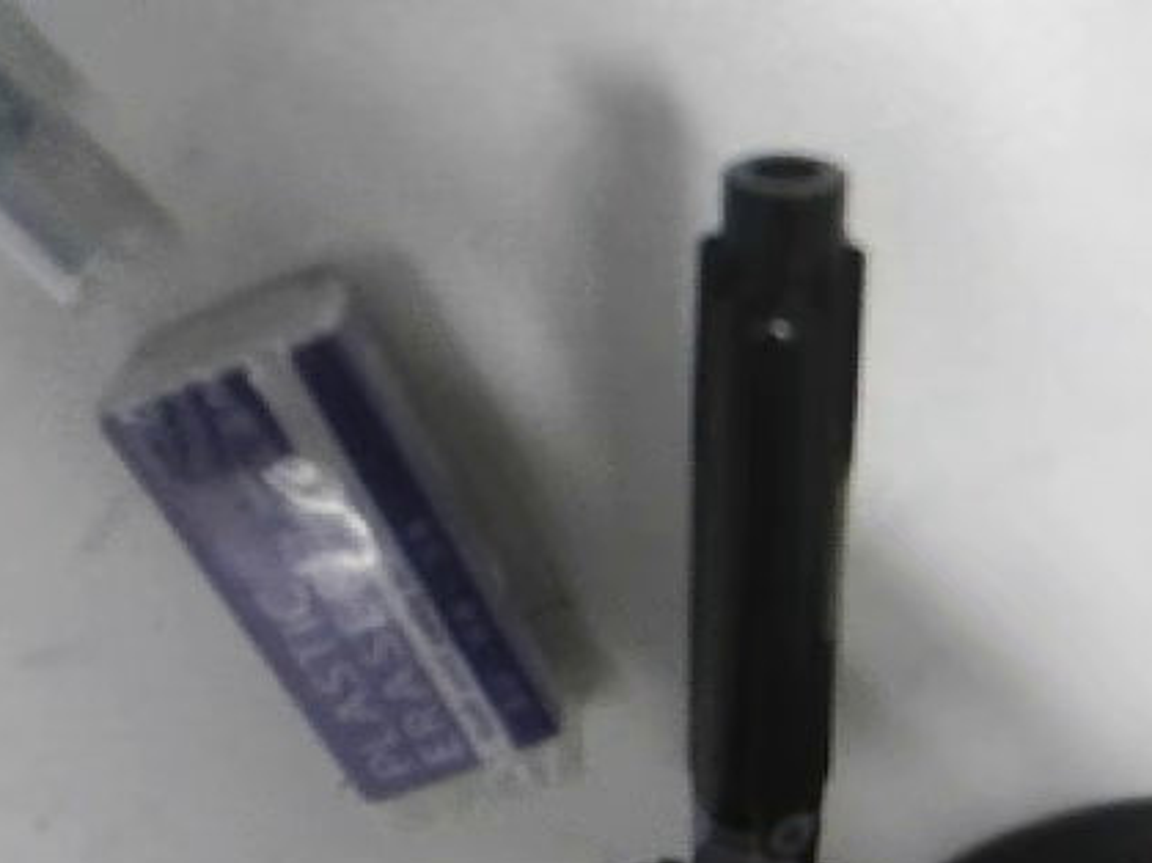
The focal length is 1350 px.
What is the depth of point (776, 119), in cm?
10.5
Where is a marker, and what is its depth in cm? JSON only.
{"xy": [782, 273], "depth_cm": 7.9}
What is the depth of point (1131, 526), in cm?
13.1
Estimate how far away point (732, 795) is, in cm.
9.8
